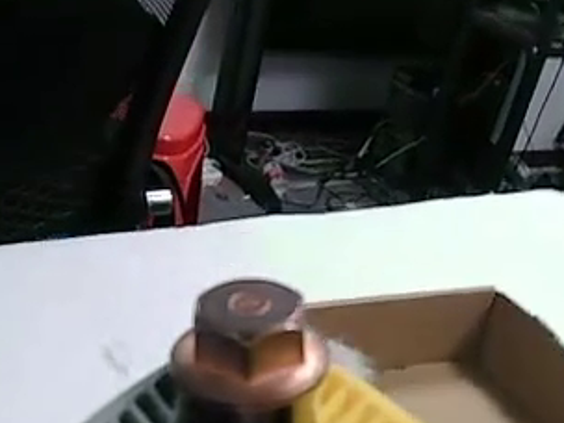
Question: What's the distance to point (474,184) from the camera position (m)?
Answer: roughly 2.458 meters

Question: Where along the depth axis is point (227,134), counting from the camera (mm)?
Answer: roughly 2305 millimeters

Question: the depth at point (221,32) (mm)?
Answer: roughly 2274 millimeters

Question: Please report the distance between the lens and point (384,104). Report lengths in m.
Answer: roughly 2.780 meters

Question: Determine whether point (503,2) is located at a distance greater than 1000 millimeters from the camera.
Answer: yes

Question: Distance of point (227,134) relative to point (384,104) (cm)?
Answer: roughly 69.9 centimeters

